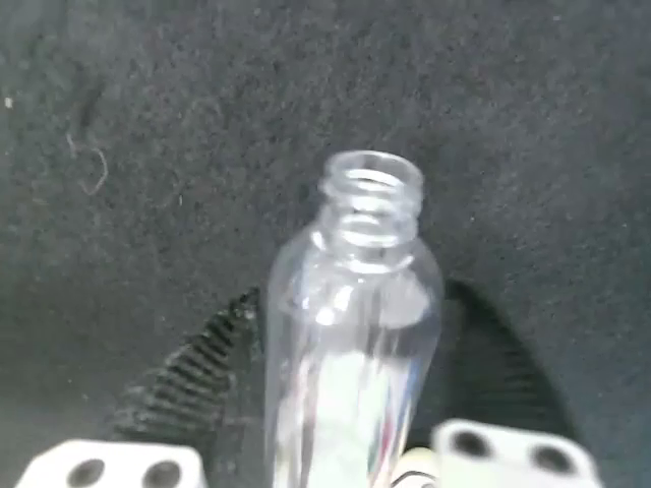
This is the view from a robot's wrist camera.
Is point <78, 270> located more distant from the camera compared to point <599, 66>? Yes or no?
Yes
Need depth of point <549, 59> from the camera. (in inches)
Depth: 4 inches.
Let me know whether point <24, 226> is farther from the camera than 2 inches. Yes or no?
Yes
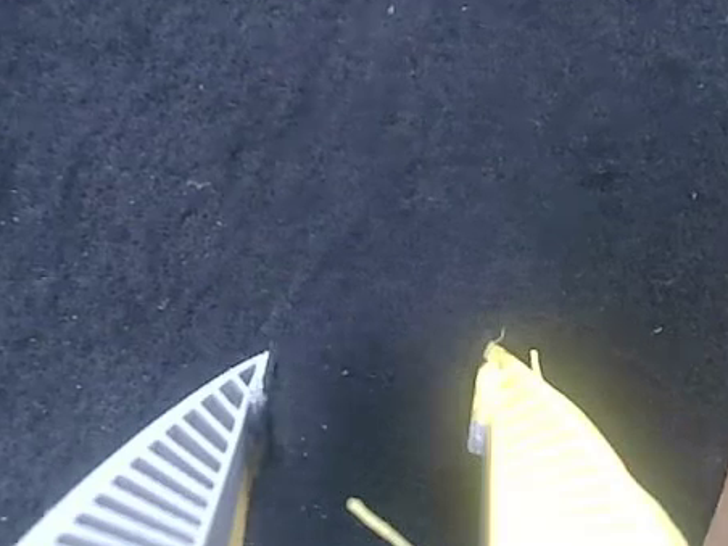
Is point <26, 293> located more distant from the camera compared to point <517, 45>? Yes or no?
No
Need depth of point <195, 100> from the camera. (in inches)
Depth: 7 inches.
Let me know whether point <39, 169> is farther from the camera than 3.5 inches. Yes or no?
Yes
